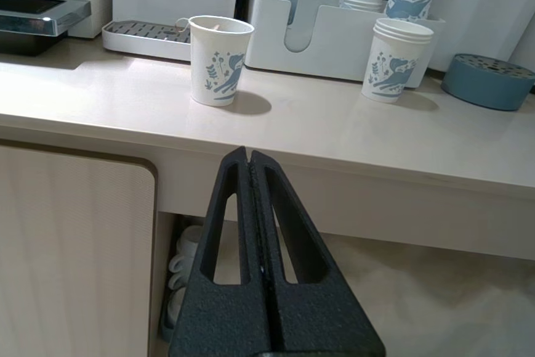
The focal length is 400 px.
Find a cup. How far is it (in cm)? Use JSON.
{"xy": [220, 34], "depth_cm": 42.5}
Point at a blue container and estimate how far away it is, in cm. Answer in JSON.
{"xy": [488, 81], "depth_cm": 59.4}
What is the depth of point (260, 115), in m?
0.478
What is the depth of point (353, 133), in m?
0.472
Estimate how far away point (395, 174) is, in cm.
41.9
